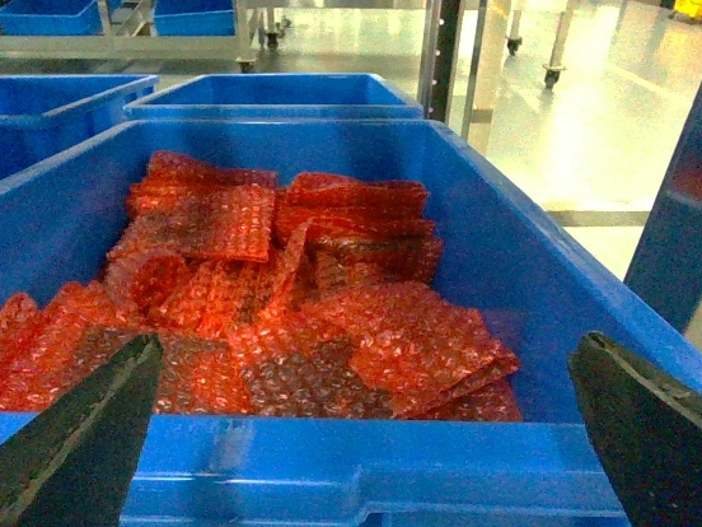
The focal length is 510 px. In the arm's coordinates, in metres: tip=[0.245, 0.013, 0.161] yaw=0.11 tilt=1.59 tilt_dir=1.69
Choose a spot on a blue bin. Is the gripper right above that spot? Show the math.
Blue bin: pixel (319, 463)
Where the gripper would land: (353, 488)
Error right in the image ≈ -0.008 m
Error up in the image ≈ 0.005 m
Image right, in the arm's axes = (cos(yaw), sin(yaw)) = (cos(0.11), sin(0.11)) = (0.994, 0.110)
Image up, in the arm's axes = (-sin(yaw), cos(yaw)) = (-0.110, 0.994)
Move = error right × image right + error up × image up = -0.008 × (0.994, 0.110) + 0.005 × (-0.110, 0.994) = (-0.009, 0.004) m
Target = tip + move = (0.245, 0.013) + (-0.009, 0.004) = (0.236, 0.017) m
Distance to move = √((-0.009)² + 0.004²) = 0.010 m
Lined up (within 0.02 m)? 0.010 < 0.02, so yes
